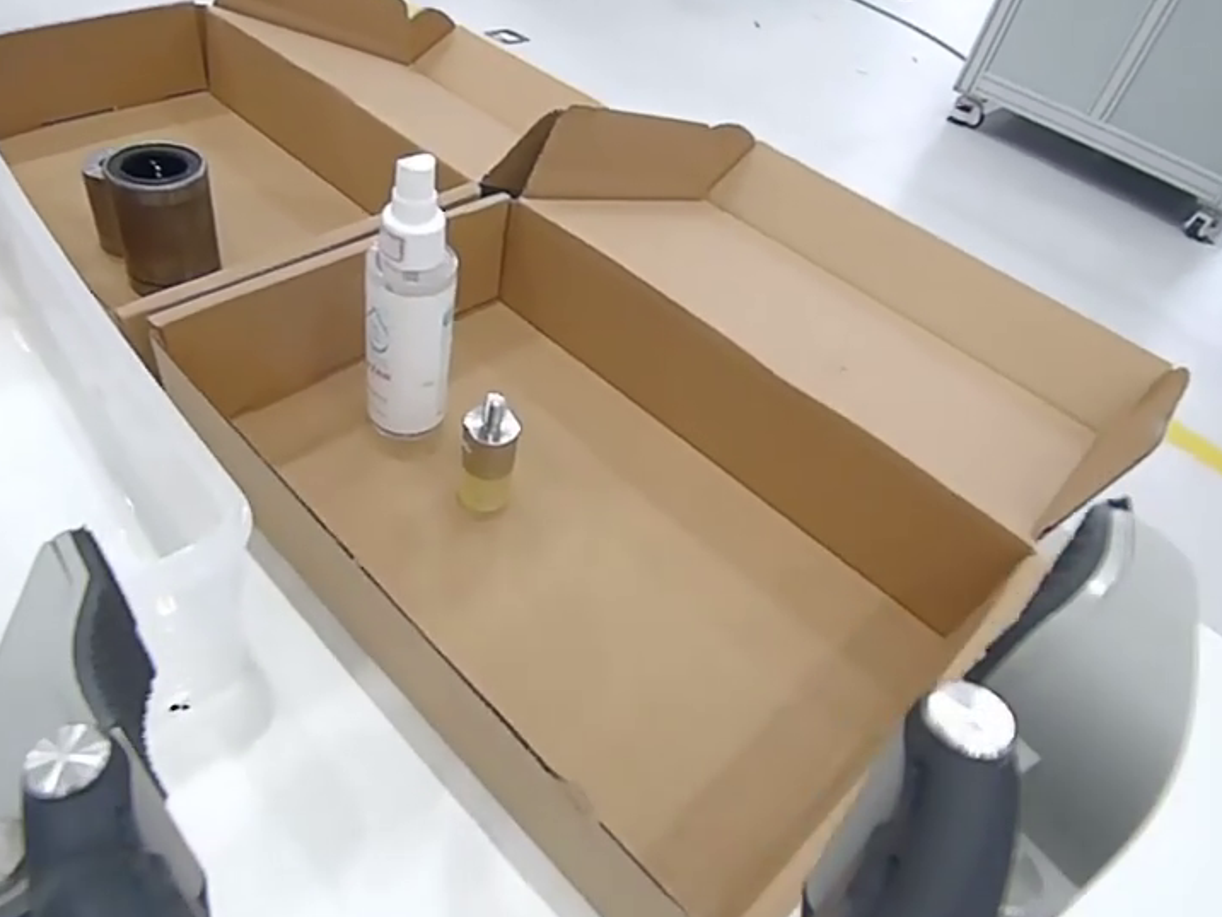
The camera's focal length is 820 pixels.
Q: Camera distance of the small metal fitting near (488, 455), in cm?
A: 35.9 cm.
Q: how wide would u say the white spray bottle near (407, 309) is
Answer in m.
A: 0.038 m.
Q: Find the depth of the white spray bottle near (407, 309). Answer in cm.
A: 35.3 cm.
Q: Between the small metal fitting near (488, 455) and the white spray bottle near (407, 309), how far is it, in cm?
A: 7.1 cm.
